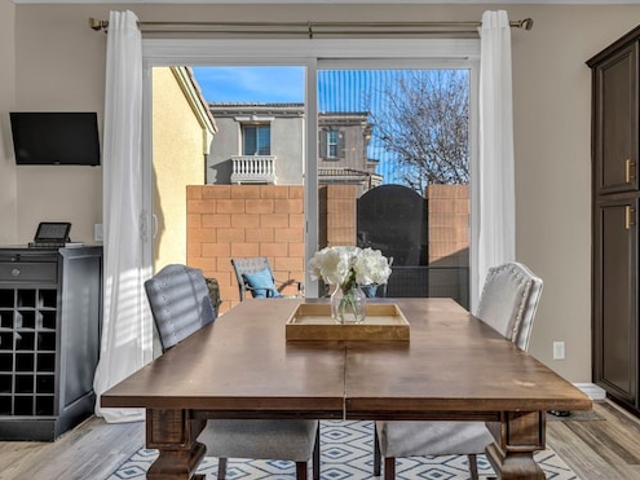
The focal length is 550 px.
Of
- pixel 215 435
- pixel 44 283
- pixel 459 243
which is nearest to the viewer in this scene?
pixel 215 435

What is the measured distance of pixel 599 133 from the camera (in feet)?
10.9

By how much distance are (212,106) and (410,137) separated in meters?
1.44

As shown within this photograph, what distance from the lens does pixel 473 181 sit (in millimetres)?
3556

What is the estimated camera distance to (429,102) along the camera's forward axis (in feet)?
11.8

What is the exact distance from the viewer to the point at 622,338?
307 centimetres

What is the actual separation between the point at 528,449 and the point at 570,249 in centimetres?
248

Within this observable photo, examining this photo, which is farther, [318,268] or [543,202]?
[543,202]

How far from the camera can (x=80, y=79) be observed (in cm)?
359

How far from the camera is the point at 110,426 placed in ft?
10.5

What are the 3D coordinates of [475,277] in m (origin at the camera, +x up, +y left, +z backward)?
(-0.24, -1.01, -3.54)

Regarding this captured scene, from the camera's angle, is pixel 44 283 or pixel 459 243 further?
pixel 459 243

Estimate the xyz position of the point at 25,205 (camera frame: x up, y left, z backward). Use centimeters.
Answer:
(22, 188, -363)

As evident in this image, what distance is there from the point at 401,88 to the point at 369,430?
6.99 ft

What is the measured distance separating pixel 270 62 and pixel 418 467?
100.0 inches

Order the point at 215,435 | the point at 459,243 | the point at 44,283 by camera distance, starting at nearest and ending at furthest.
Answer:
the point at 215,435, the point at 44,283, the point at 459,243

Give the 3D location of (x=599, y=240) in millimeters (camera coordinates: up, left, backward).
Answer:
(0, -1741, -3354)

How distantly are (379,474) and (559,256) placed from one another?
1886 millimetres

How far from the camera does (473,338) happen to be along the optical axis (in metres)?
1.86

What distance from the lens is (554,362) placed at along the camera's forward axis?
3490 mm

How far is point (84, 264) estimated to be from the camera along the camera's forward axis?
128 inches

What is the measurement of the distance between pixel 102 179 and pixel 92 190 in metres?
0.16

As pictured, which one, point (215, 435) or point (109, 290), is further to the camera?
point (109, 290)
